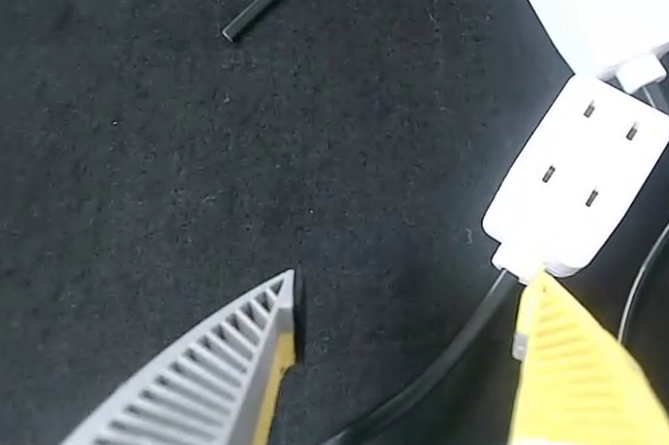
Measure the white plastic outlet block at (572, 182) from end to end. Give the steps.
Physical size ≈ 5.7 cm
Endpoints: (516, 275), (627, 94)
Apparent size = √((627 − 516)² + (275 − 94)²) = 212 px
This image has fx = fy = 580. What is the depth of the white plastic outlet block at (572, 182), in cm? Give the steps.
Distance from the camera = focal length × physical size ÷ apparent size = 580 × 5.7 ÷ 212 = 15.6 cm
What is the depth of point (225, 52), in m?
0.20
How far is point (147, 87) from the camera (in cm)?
19.9
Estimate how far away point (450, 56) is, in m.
0.19
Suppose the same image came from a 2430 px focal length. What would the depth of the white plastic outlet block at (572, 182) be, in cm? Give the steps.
Distance from the camera = focal length × physical size ÷ apparent size = 2430 × 5.7 ÷ 212 = 65.3 cm
